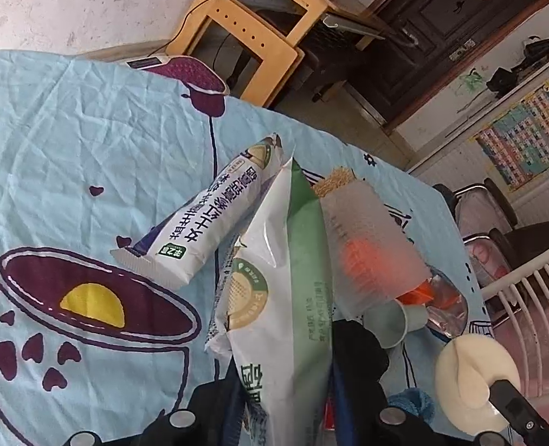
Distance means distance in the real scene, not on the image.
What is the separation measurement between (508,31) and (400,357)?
2.766 meters

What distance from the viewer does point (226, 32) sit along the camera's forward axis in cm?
172.7

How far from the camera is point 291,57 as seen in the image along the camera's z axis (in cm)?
131.3

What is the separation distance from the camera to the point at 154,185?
0.191 m

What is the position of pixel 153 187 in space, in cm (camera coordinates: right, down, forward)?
(-7.2, -2.3, 18.9)

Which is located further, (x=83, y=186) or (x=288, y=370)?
(x=83, y=186)

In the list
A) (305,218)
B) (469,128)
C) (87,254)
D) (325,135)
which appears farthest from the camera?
(469,128)

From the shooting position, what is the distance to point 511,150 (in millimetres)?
1729

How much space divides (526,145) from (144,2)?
89.15 inches

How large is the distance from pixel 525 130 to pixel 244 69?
174.1cm

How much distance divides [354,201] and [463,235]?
1216 millimetres

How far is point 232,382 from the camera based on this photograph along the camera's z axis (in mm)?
91

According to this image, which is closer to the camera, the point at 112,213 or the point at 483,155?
the point at 112,213

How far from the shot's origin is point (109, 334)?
0.131 m

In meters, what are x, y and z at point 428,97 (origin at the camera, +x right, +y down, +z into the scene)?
(1.218, -1.058, 2.360)

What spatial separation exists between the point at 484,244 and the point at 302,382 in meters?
1.245

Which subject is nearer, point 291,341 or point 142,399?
point 291,341

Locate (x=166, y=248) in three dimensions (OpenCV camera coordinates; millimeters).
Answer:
(-53, 11, 156)

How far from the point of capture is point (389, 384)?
0.673 ft

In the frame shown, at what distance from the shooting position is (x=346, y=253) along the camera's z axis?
0.179 meters

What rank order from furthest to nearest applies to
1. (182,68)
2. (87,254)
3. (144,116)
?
1. (182,68)
2. (144,116)
3. (87,254)

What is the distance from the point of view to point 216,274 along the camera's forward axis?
0.181 meters

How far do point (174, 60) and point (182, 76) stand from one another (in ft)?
0.428
